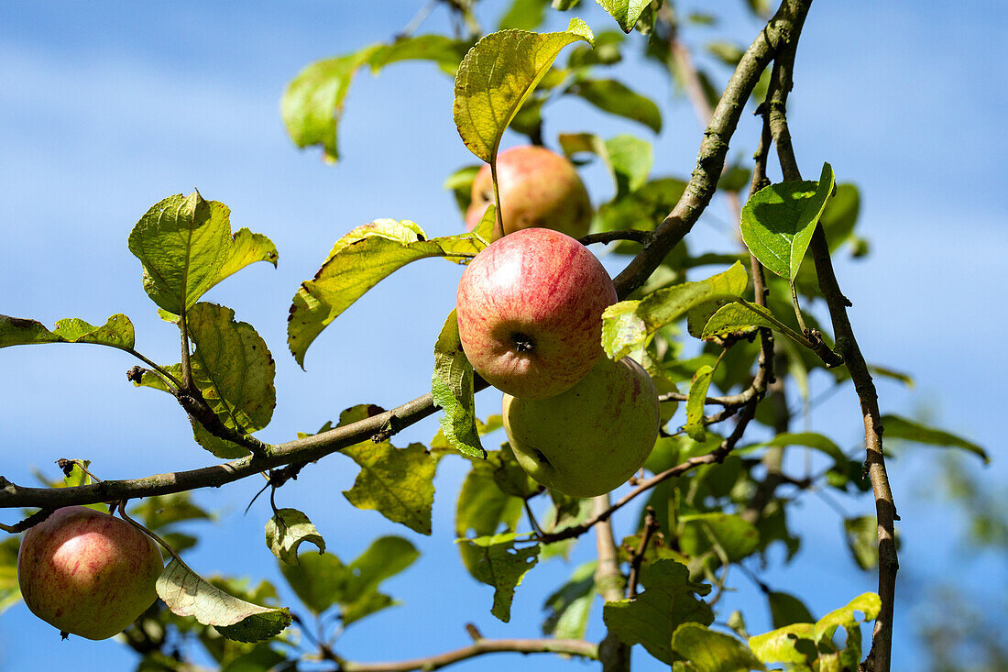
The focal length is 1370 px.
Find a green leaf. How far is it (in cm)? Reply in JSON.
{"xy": [364, 271], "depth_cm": 56.2}
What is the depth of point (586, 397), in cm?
55.6
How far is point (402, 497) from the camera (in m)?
0.628
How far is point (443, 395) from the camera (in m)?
0.524
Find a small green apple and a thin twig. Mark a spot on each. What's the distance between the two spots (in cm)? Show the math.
Small green apple: pixel (587, 430), depth ≈ 55.8 cm
Thin twig: pixel (859, 375), depth ≈ 53.2 cm
Difference in the image plane ≈ 10.7 cm
Depth difference = 55.8 − 53.2 = 2.6 cm
Straight-line distance = √(difference in the image plane² + depth difference²) = √(10.7² + 2.6²) = 11.0 cm
